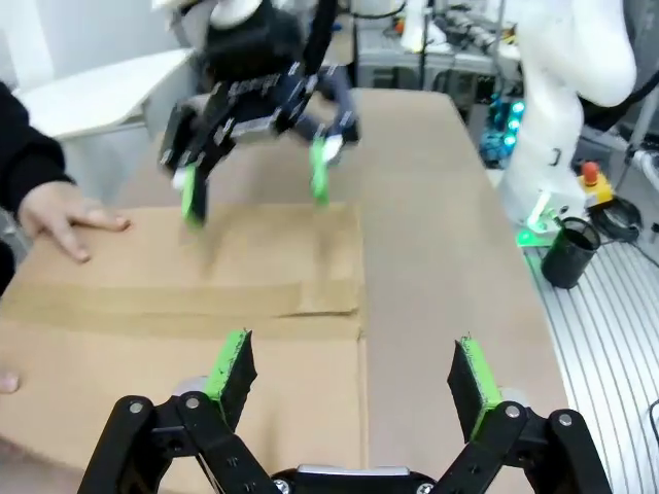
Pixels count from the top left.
| deeper of the spot at (189, 389) and the spot at (371, 197) | The spot at (371, 197) |
| deeper of the spot at (83, 70) and the spot at (589, 179) | The spot at (83, 70) |
| deeper of the spot at (45, 113) and the spot at (471, 19) | The spot at (471, 19) |
